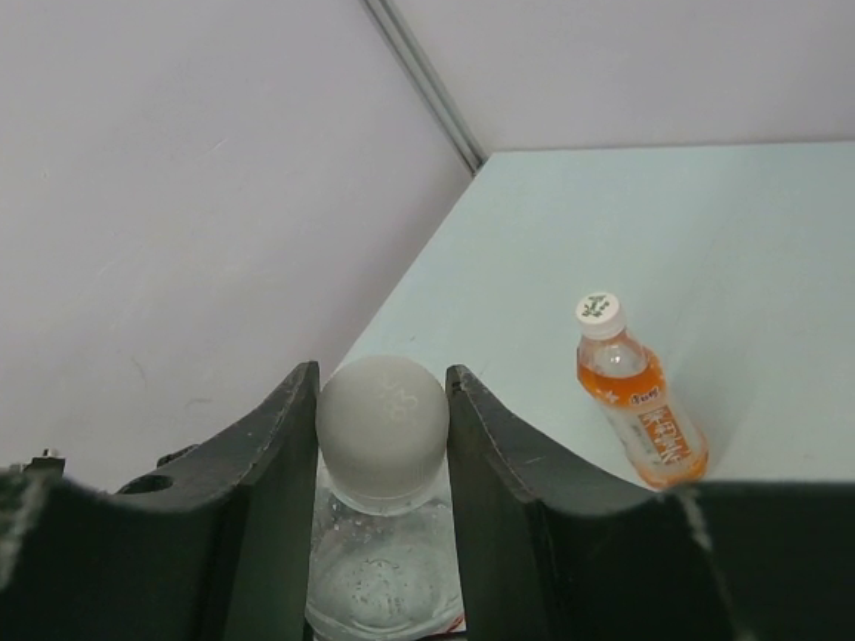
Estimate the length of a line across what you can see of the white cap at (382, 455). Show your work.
True size ≈ 3.8 cm
Edge pixels: (382, 356), (382, 512)
Size in pixels = 512 - 356 = 156 px
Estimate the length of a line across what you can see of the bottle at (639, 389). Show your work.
True size ≈ 4.9 cm
Edge pixels: (605, 411), (663, 374)
Size in pixels = √((663 - 605)² + (411 - 374)²) = 69 px
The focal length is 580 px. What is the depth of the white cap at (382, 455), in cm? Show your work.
Depth = focal length × true size / size in pixels = 580 × 3.8 / 156 = 14.1 cm
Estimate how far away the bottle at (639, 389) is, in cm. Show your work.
Depth = focal length × true size / size in pixels = 580 × 4.9 / 69 = 41.2 cm
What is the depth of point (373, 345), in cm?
85.2
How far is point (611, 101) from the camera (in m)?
0.77
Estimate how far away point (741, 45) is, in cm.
60.8
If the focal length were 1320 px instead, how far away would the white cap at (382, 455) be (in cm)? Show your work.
Depth = focal length × true size / size in pixels = 1320 × 3.8 / 156 = 32.2 cm
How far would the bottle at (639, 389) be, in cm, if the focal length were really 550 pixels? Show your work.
Depth = focal length × true size / size in pixels = 550 × 4.9 / 69 = 39.1 cm
